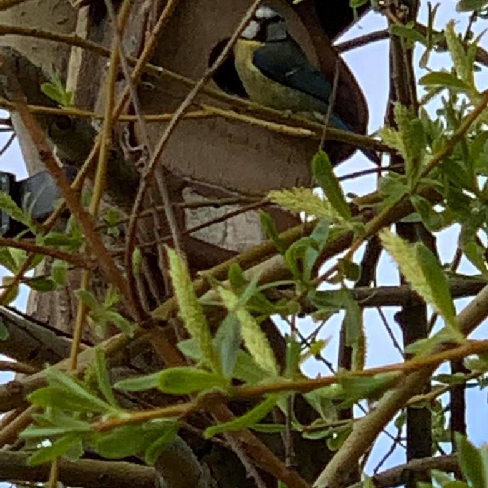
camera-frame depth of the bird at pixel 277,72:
1.016 m.
